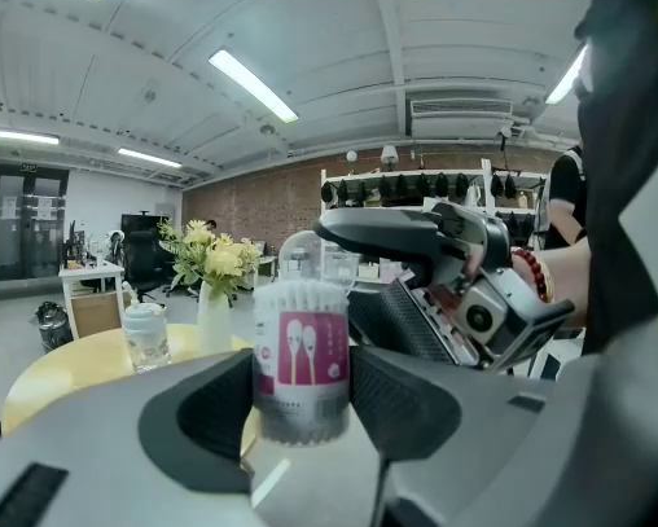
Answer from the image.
**I'm wondering how far point (463,222) is from the pink label at (301,355). (in mm) Tell me briefly.**
I get 163 millimetres.

**Looking at this photo, what's the depth of the pink label at (301,355)? (in mm) Tell me briefly.**
I'd estimate 77 millimetres.

**Distance of point (360,400) from the lens? (in mm) Tell me briefly.**
Roughly 83 millimetres from the viewpoint.

